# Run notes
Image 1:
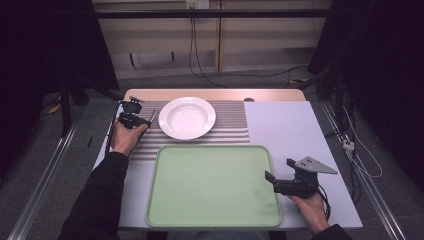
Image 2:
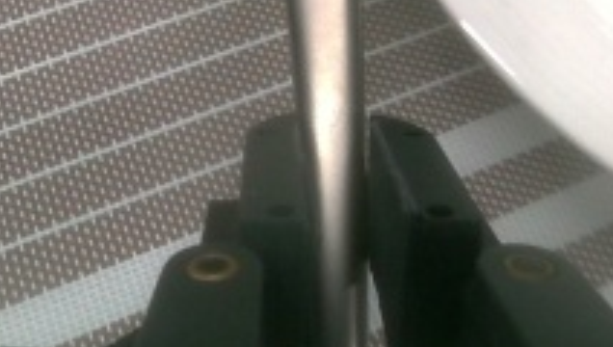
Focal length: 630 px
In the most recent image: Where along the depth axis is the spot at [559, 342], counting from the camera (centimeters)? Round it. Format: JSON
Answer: {"estimate_cm": 6}
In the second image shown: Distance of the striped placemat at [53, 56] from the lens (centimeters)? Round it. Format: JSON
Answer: {"estimate_cm": 14}
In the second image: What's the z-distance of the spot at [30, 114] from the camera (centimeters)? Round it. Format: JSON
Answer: {"estimate_cm": 14}
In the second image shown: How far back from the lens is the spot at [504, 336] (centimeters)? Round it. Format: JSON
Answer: {"estimate_cm": 7}
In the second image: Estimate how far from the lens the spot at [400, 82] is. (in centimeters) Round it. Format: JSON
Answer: {"estimate_cm": 15}
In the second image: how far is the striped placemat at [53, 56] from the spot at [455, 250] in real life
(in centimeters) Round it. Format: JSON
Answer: {"estimate_cm": 11}
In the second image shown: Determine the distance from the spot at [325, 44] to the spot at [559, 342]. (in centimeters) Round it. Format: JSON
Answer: {"estimate_cm": 5}
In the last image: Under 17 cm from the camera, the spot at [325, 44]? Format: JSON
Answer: {"estimate": true}
